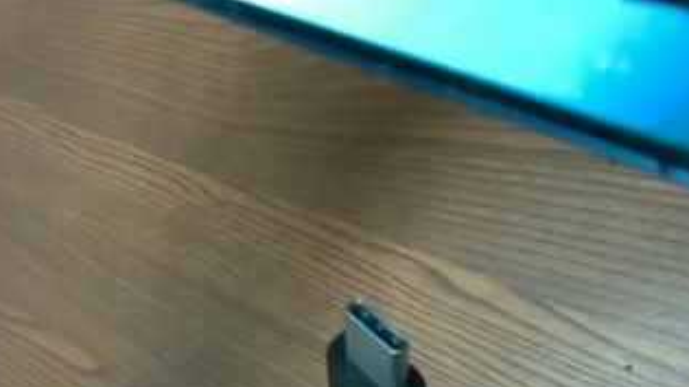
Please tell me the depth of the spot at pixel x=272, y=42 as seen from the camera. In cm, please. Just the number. 51.3
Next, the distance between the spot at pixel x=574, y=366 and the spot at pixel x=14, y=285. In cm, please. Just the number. 47.9
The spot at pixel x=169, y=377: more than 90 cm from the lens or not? No.
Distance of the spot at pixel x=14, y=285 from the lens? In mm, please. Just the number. 617
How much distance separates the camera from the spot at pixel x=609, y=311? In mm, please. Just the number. 346
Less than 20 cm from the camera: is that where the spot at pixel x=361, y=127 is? No.
